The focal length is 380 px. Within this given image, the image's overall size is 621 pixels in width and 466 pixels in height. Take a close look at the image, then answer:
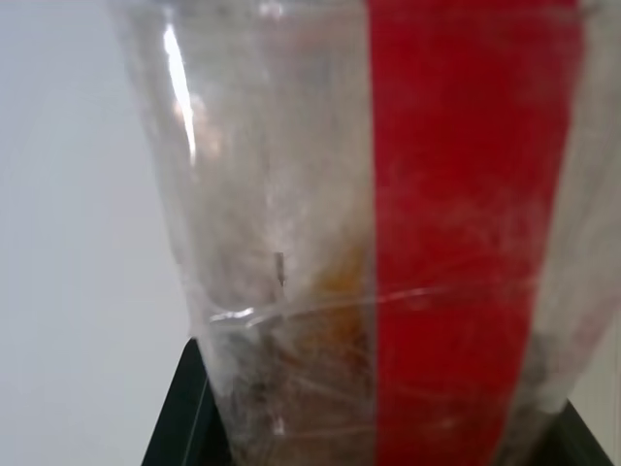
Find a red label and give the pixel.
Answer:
[466, 244]

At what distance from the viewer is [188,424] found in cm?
6.1

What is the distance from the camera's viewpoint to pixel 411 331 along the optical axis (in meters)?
0.088

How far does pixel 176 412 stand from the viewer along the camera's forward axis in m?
0.063

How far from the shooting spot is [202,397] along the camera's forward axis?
0.065m

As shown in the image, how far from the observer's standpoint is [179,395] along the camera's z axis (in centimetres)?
6.6

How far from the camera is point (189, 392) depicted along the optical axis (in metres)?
0.066

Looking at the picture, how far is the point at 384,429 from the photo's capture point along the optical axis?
0.227ft
